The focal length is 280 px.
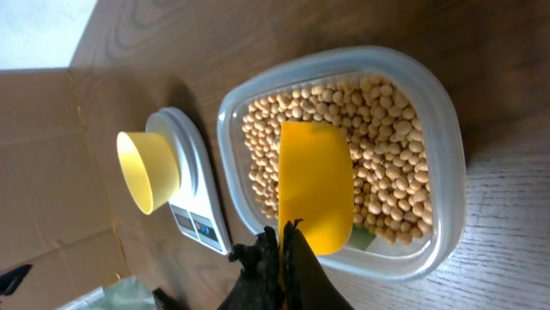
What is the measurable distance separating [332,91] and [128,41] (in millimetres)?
482

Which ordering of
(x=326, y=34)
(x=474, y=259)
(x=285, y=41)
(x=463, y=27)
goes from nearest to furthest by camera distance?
(x=463, y=27) < (x=474, y=259) < (x=326, y=34) < (x=285, y=41)

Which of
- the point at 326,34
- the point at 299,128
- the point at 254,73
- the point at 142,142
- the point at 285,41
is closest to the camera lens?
the point at 299,128

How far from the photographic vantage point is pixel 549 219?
5.71 inches

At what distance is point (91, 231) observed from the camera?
102.7cm

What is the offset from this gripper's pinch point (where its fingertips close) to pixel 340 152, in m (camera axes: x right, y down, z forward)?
(0.031, -0.035, 0.030)

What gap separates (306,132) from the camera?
128 millimetres

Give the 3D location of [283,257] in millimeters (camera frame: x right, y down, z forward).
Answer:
(3, 30, 81)

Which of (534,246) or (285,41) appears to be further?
(285,41)

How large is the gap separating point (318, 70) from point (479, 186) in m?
0.118

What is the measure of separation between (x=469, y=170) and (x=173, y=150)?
33.2 cm

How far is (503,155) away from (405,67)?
0.301ft

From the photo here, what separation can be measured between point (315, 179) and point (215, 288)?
0.465m

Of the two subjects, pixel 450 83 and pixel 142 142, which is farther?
pixel 142 142

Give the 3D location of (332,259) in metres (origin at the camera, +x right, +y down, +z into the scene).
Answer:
(0.035, 0.062, 0.164)

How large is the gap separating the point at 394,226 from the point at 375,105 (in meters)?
0.067

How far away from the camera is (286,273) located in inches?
2.81

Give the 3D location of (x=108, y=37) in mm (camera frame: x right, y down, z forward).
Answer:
(-342, -242, 578)

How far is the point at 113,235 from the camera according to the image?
1.073 m

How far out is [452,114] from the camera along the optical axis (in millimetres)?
107

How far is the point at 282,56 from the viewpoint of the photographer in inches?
9.83

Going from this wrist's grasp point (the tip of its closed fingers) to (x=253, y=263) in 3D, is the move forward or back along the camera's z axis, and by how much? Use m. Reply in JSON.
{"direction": "back", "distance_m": 0.018}

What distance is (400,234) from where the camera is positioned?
15.0 centimetres

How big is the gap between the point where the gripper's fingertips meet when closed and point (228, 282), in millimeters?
410

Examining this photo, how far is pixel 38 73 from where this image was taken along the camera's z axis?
94.3 centimetres

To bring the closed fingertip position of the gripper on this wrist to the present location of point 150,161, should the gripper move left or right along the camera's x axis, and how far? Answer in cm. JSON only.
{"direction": "left", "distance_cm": 15.3}

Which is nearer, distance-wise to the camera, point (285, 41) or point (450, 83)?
point (450, 83)
